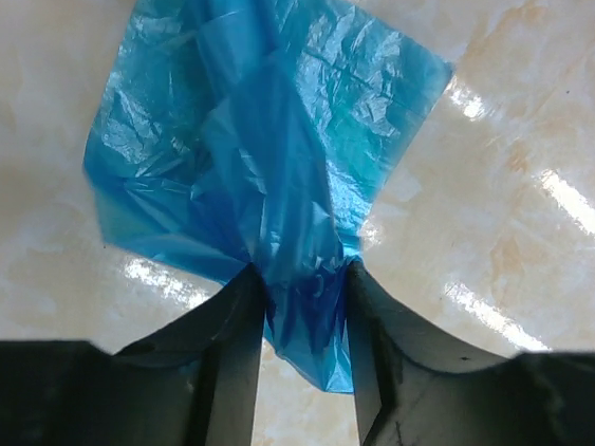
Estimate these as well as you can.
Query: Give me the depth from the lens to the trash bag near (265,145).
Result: Around 12.6 cm
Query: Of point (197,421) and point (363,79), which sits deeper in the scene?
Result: Point (363,79)
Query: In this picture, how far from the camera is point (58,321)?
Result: Around 17.2 cm
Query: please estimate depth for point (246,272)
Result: Around 13.1 cm
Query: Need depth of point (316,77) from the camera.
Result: Around 15.7 cm
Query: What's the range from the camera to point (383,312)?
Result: Around 9.7 cm
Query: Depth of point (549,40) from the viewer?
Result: Around 17.0 cm
